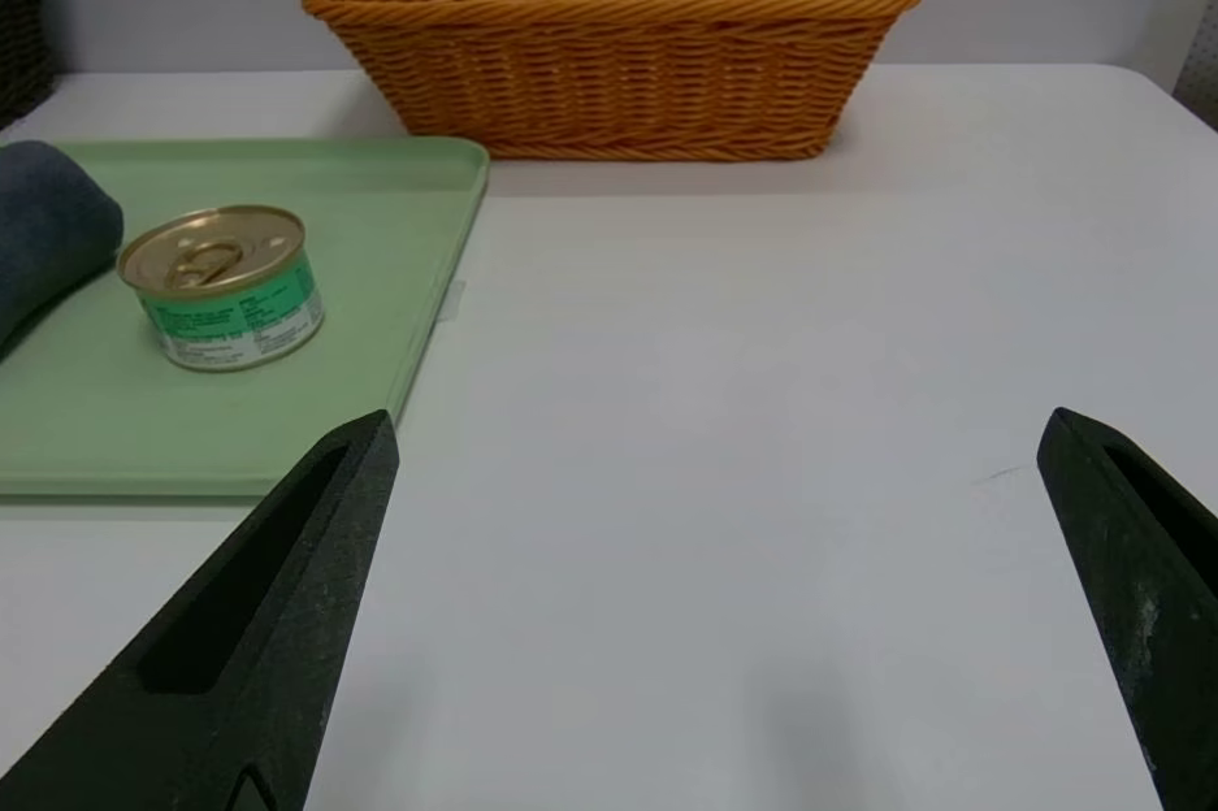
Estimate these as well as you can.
the can seen at (221, 287) width estimate	58 millimetres
